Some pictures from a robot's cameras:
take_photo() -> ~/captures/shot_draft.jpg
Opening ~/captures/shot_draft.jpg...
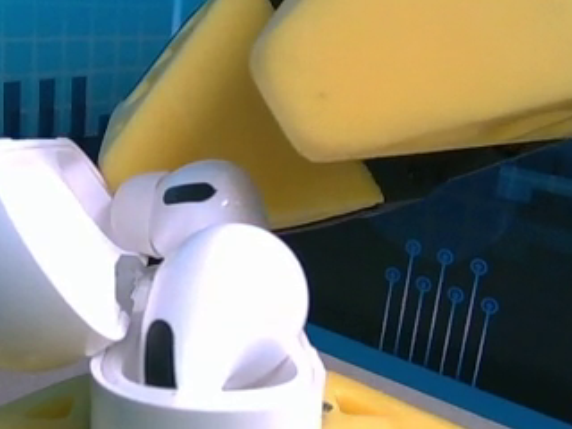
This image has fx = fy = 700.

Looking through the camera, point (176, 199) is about 9.3 centimetres away.
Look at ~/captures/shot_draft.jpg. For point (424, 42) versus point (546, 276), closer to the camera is point (424, 42).
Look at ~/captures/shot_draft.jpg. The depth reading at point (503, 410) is 77.3 centimetres.
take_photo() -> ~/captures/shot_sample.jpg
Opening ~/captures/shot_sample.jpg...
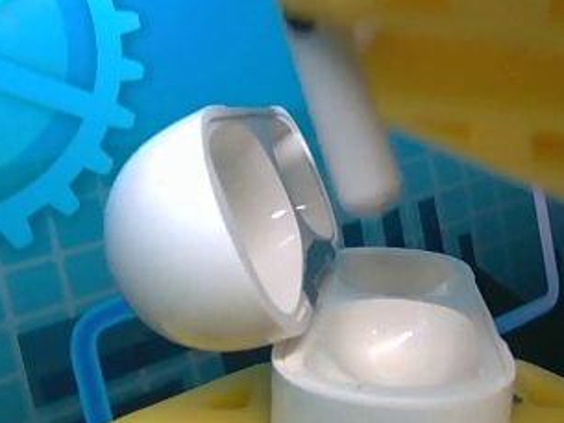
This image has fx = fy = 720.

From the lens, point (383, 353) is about 6.2 centimetres away.
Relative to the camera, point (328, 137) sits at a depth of 6.3 centimetres.
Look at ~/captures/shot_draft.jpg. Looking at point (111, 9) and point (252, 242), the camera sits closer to point (252, 242).
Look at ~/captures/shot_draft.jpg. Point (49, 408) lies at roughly 8.5 centimetres from the camera.
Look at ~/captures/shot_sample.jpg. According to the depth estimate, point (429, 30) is 5.5 centimetres from the camera.
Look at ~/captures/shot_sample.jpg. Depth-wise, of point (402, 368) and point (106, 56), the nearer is point (402, 368).
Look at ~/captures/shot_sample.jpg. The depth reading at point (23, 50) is 50.6 centimetres.
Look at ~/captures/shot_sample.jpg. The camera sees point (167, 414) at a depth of 7.6 centimetres.
